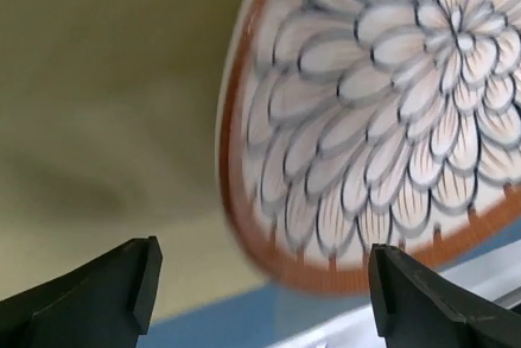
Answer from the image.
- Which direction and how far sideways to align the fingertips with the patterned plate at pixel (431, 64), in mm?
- right by 60 millimetres
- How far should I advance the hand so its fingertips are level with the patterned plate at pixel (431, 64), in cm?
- about 6.2 centimetres
